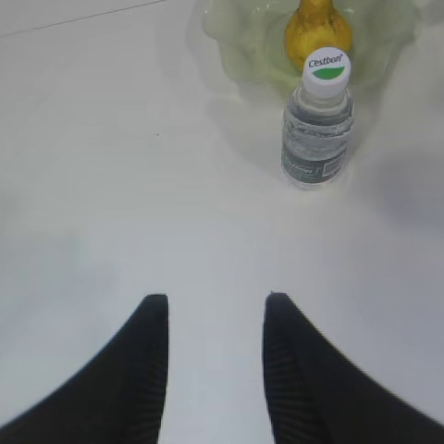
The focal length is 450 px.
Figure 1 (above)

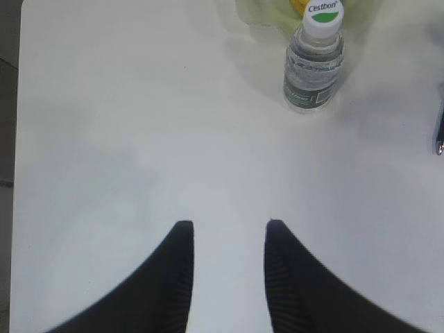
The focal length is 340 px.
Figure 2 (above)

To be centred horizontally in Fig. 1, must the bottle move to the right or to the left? left
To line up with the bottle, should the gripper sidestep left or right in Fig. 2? right
